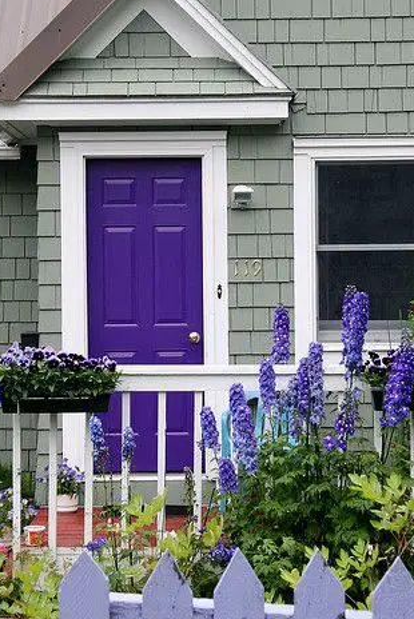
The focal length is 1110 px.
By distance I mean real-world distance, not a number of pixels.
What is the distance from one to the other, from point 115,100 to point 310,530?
3647 millimetres

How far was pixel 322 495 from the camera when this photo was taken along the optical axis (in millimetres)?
4398

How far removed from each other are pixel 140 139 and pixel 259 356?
5.46ft

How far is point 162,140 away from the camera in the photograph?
7424mm

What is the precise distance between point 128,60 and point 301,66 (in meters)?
1.17

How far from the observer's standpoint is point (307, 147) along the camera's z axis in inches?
295

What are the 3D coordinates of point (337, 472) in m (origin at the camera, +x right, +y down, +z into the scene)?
(0.51, 0.65, 4.43)

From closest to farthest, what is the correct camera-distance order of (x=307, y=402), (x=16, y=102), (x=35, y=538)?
(x=307, y=402), (x=35, y=538), (x=16, y=102)

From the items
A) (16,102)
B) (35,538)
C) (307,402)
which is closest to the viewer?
(307,402)

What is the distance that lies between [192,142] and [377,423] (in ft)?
9.77

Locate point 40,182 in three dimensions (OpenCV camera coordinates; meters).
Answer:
(-1.11, -0.85, 7.41)

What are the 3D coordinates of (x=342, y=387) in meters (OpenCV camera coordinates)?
(0.68, 0.39, 5.57)

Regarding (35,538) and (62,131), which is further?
(62,131)

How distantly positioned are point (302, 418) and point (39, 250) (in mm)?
3287

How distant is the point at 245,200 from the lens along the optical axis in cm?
744

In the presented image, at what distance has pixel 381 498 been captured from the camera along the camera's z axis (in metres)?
3.19

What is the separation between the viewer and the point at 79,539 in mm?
6259

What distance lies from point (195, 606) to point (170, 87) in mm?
5356

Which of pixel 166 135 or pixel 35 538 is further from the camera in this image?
pixel 166 135

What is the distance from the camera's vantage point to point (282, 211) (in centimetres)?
751

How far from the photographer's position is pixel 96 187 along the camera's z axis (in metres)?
7.51

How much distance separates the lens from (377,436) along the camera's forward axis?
16.6 ft

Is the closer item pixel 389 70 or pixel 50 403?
pixel 50 403
